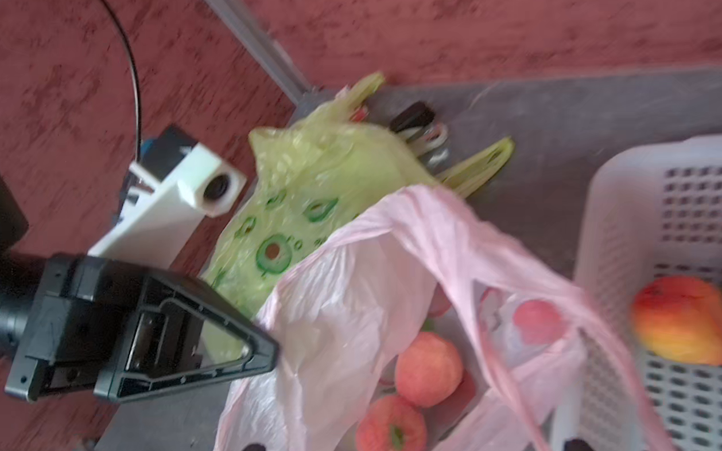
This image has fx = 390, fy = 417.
Euclidean distance point (274, 422) to point (284, 23) (centimetres) = 69.5
Euclidean distance point (476, 119) to point (668, 2) (centimetres) = 24.2
Euclidean distance point (30, 44) to point (718, 57) (centimetres) = 86.5
depth at point (668, 2) (centimetres) = 38.0
depth of point (30, 44) (centimetres) = 59.5
